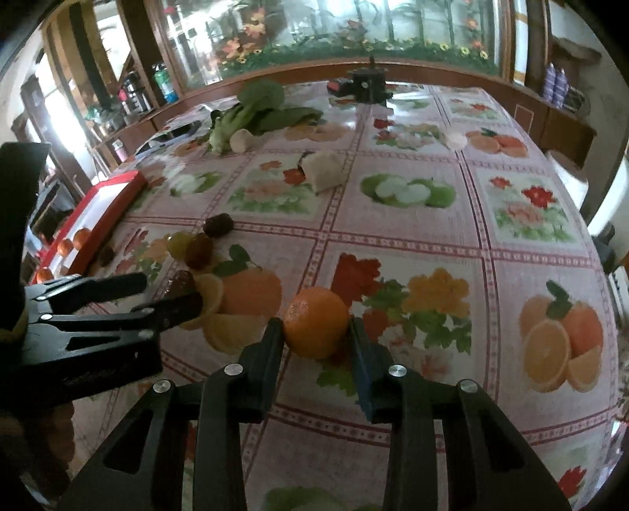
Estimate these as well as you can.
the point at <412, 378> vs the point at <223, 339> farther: point at <223, 339>
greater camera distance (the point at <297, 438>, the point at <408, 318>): point at <408, 318>
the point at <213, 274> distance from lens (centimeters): 17.3
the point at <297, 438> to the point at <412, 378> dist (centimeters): 7.3
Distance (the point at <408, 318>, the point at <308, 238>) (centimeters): 9.1
